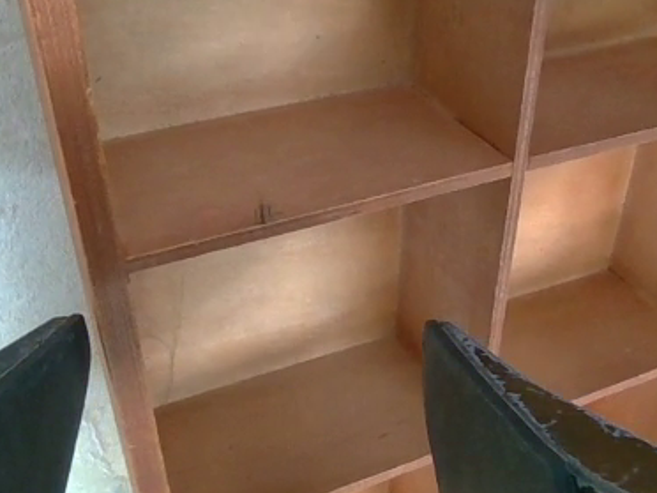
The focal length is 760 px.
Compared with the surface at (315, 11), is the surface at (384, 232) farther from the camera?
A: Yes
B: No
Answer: A
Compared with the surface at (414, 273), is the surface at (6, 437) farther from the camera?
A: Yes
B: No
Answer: B
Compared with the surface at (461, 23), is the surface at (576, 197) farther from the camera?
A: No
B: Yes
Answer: B
